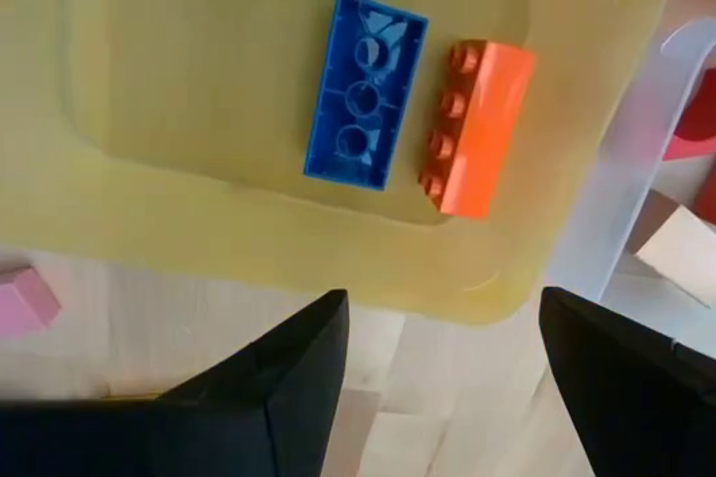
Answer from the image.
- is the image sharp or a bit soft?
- A bit soft
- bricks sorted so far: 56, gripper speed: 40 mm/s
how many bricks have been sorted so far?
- 56 bricks
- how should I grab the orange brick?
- Close the fingers across its narrow width, lined up with its long sides.
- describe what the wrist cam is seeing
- A blue and an orange toy brick sit in a yellowish plastic tray on a light wood surface, with dark gripper fingers at the bottom and a few other blocks around the edges.
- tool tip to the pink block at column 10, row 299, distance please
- 187 mm.
